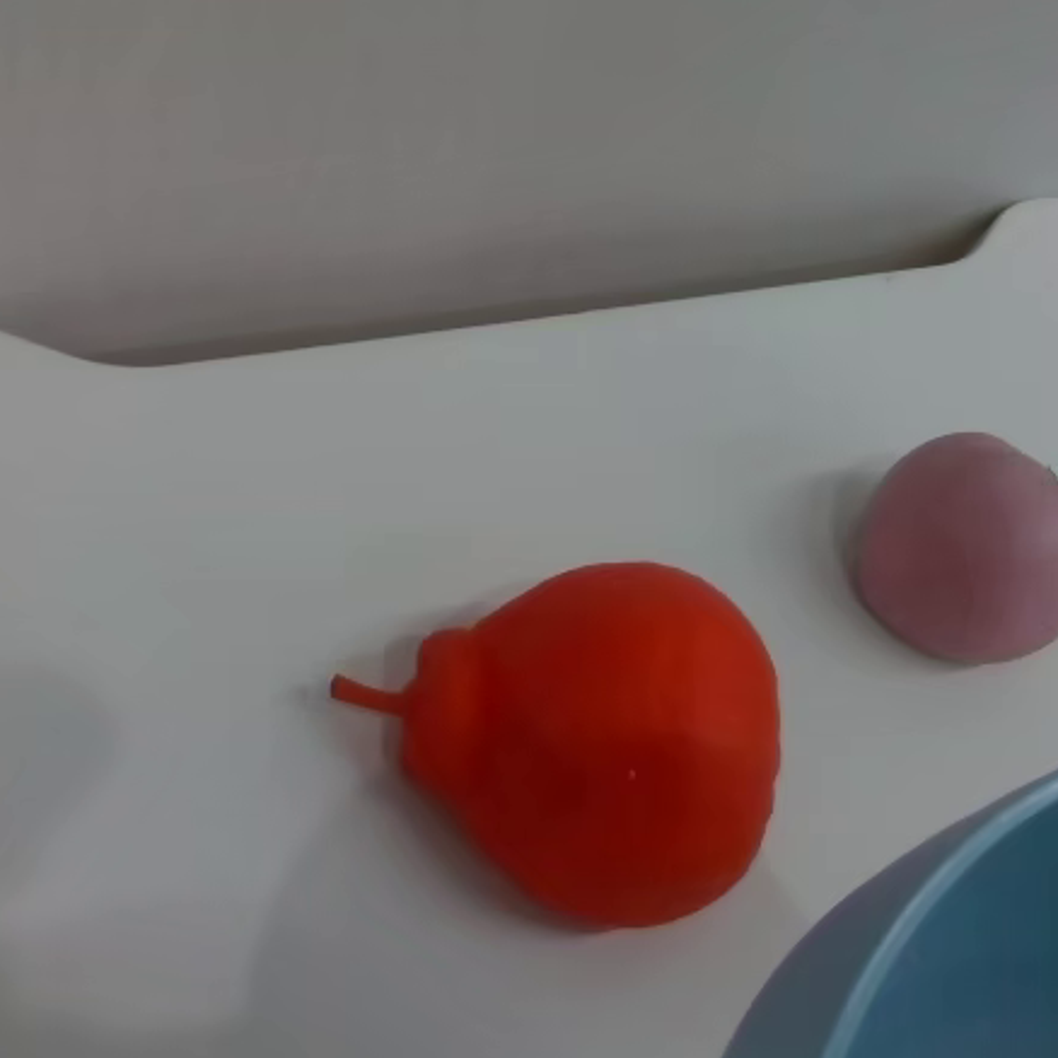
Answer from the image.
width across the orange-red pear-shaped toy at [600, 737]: 0.079 m
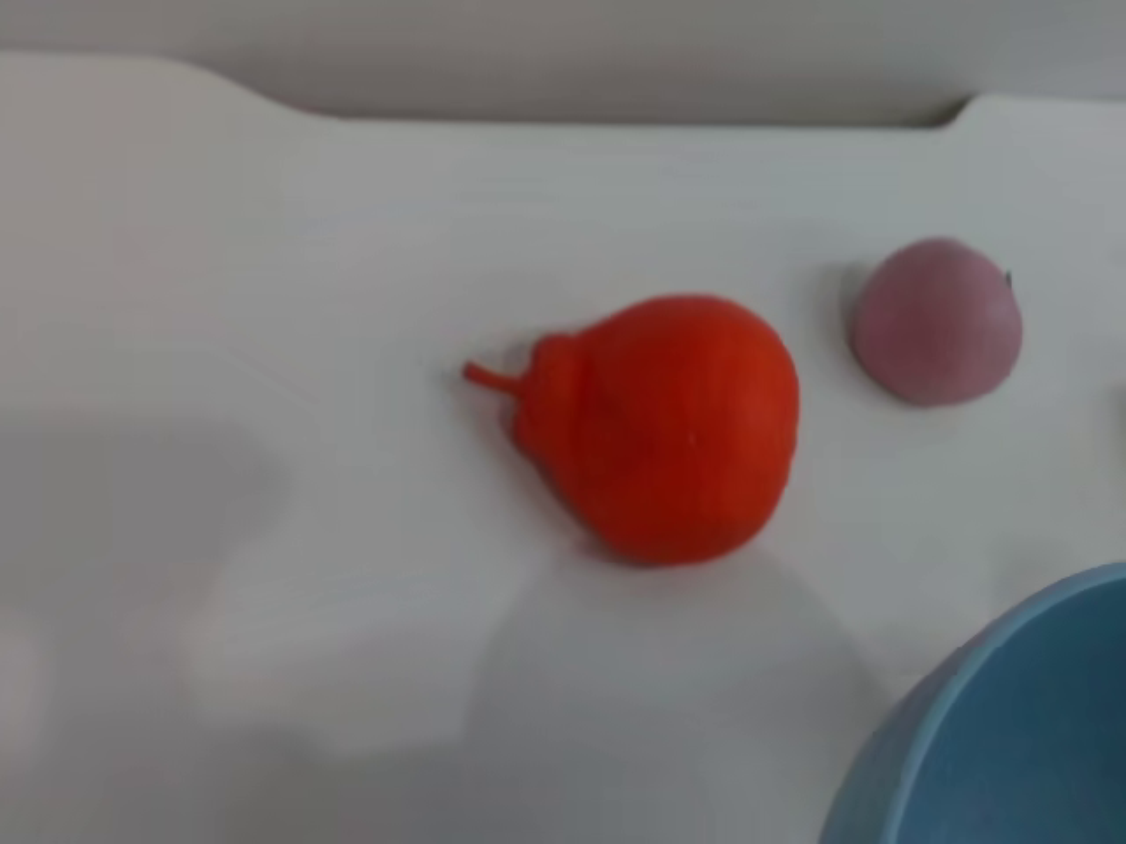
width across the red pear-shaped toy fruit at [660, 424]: 0.082 m
